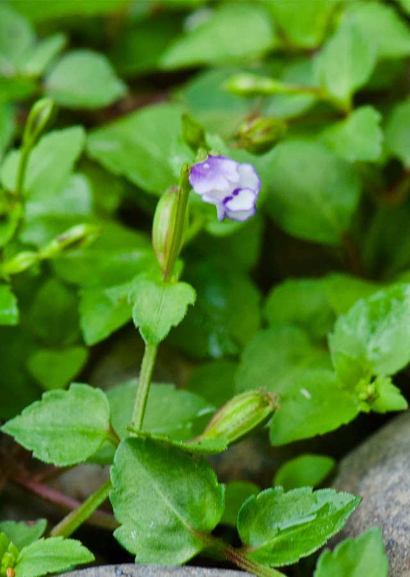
Query: How wide does the hand have to open to take the ribbed seed capsule at <241, 415> in inches?
Result: I'd say 0.2 inches.
Query: From this vantage point, how far off is the green leaf at <163, 501> in inches?
Result: Maybe 5.0 inches.
Query: I'd like the distance from the camera to the ribbed seed capsule at <241, 415>. [inches]
Result: About 5.2 inches from the camera.
Query: open gripper how much for the green leaf at <163, 501> in inches?
Result: Best guess: 0.6 inches.
Query: Looking at this picture, how long is the green unopened bud at <164, 225> in inches?
Result: Estimated 0.5 inches.
